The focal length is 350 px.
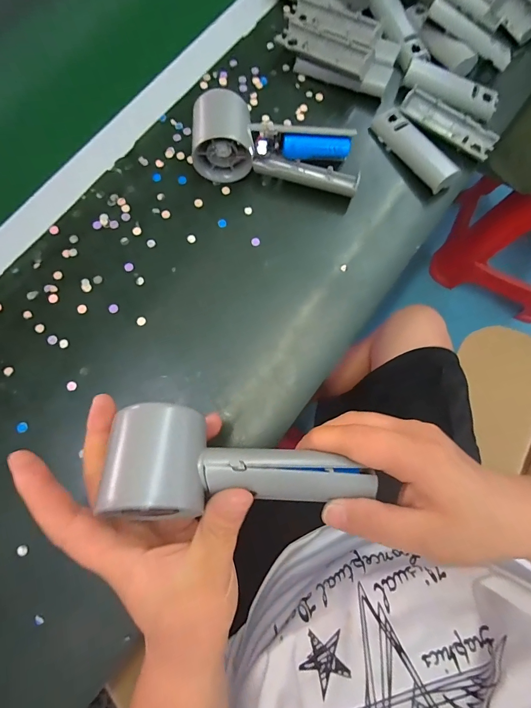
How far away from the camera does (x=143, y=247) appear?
34.3 centimetres

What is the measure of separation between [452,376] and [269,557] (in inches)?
14.36

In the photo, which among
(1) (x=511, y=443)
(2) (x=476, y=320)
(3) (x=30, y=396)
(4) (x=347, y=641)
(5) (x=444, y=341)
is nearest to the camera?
(4) (x=347, y=641)

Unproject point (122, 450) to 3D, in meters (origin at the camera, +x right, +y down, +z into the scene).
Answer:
(-0.076, 0.051, 0.186)

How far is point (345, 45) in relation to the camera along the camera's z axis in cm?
36.9

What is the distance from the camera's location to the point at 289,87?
0.393m

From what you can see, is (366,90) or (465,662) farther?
(366,90)

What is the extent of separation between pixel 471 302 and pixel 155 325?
1.169m

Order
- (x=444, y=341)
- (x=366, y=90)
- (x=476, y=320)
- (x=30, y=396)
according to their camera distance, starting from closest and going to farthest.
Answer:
(x=30, y=396), (x=366, y=90), (x=444, y=341), (x=476, y=320)

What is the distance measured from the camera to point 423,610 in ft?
0.906

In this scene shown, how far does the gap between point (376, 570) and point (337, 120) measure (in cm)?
45.5

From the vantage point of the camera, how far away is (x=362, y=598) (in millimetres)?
293

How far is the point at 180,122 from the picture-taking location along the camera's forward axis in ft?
1.232

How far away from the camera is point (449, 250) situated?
1194mm

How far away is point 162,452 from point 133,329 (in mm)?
169

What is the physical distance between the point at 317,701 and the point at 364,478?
0.611 feet

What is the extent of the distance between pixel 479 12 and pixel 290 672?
26.57 inches

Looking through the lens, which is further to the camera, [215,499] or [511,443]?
[511,443]

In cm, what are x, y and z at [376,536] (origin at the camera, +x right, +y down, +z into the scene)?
(6.2, 10.3, 19.7)

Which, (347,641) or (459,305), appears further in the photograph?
(459,305)

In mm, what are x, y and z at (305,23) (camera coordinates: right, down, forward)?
(44, -360, 381)

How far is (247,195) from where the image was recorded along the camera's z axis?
0.360 metres

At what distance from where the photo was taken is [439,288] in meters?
1.233
